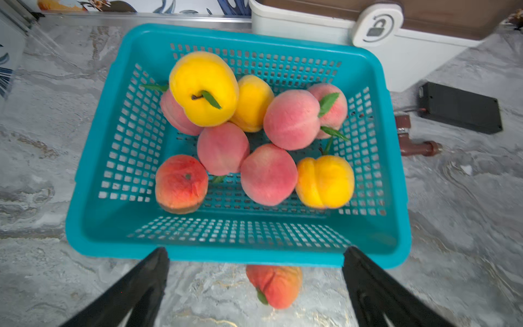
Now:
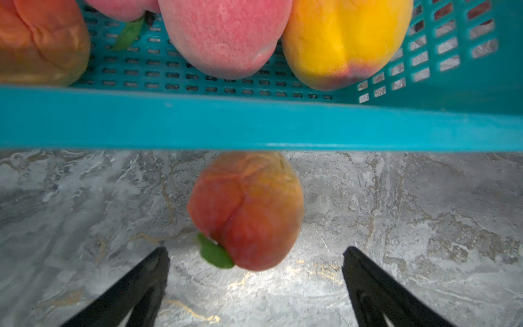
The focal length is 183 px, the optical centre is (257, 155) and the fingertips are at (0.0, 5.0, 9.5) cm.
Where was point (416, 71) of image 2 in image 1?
[361, 208]
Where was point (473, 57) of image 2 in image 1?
[379, 214]
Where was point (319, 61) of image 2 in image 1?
[311, 203]
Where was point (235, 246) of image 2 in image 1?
[269, 294]
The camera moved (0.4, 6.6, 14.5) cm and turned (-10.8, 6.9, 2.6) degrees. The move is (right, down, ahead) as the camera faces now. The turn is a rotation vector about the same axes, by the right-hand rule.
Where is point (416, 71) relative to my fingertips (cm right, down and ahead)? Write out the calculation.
In image 1: (361, 208)
Lens distortion: small, but non-square pixels can throw off triangulation
Depth ≈ 12.2 cm
Right of the camera ≈ 10.6 cm
Down from the camera ≈ -5.2 cm
From the fingertips = (right, down, depth) - fingertips = (10.6, -5.2, 12.2) - (0.0, 5.0, 9.5) = (10.6, -10.2, 2.7) cm
Between the fingers? no
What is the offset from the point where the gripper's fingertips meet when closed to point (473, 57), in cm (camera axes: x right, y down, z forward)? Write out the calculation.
In image 1: (379, 214)
Lens distortion: small
With the camera's turn undone = (379, 214) rotated by (10.8, -6.9, -2.6) degrees = (347, 171)
Shift in x = 347 - 473 = -126 px
Pixels from centre = 347 - 257 = 90 px
Depth = (focal length × move right - pixels from centre × move ahead) / shift = (183 × 0.4 - 90 × 14.5) / (-126) = (73.2 - 1305) / (-126) = -1231.8 / (-126) = 9.8 cm
Right of the camera ≈ 11.6 cm
Down from the camera ≈ -4.9 cm
From the fingertips = (right, down, depth) - fingertips = (11.6, -4.9, 9.8) - (0.0, 5.0, 9.5) = (11.6, -9.9, 0.3) cm
Between the fingers? no
